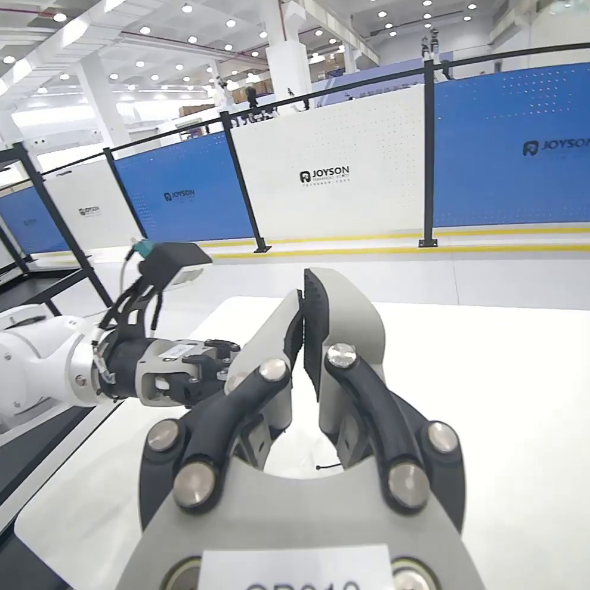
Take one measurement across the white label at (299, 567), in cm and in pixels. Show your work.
True span ≈ 3.2 cm
Opposite edges: (201, 567), (390, 567)
Apparent span = 390 − 201 = 189 px
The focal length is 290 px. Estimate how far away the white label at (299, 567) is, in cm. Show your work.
Distance = focal length × true span ÷ apparent span = 290 × 3.2 ÷ 189 = 4.9 cm
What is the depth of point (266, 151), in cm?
195.1
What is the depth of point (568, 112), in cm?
153.2
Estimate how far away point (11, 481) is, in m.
0.61
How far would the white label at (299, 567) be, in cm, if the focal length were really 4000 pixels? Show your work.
Distance = focal length × true span ÷ apparent span = 4000 × 3.2 ÷ 189 = 67.7 cm
